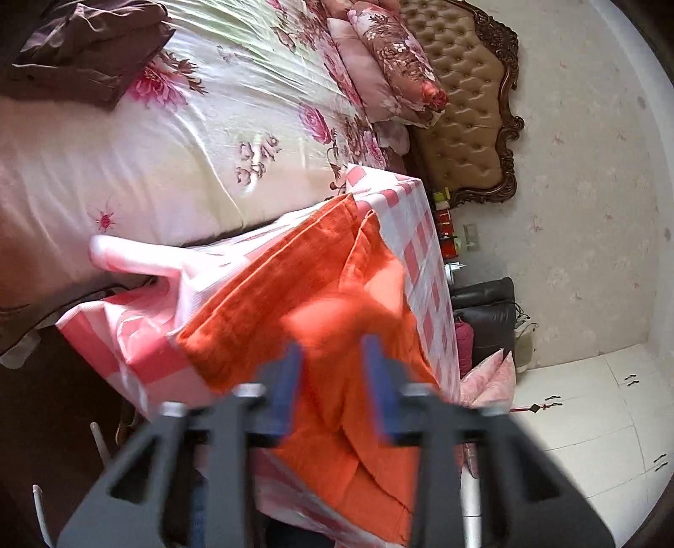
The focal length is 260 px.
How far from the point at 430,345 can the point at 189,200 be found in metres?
0.43

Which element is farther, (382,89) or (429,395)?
(382,89)

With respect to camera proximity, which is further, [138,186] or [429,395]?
[138,186]

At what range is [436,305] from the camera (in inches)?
18.72

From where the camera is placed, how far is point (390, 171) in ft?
3.71

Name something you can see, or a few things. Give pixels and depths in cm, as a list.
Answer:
- hems (358, 218): 21.4 cm
- pants (294, 295): 13.7 cm

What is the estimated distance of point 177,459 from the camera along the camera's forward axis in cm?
4.6

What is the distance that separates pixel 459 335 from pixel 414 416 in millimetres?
1301

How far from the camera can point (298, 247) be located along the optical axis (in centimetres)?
14.5

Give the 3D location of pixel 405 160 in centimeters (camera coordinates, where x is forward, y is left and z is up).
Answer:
(143.0, -42.5, 70.8)

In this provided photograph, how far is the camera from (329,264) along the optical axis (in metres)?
0.17

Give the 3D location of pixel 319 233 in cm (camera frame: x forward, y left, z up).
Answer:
(16.4, 1.1, 2.8)

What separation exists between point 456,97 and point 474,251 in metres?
1.00

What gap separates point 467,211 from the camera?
1463 millimetres

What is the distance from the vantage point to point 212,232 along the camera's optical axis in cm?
33.8

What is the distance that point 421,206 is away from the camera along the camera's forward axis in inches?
19.38

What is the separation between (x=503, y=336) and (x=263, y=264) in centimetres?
154.5
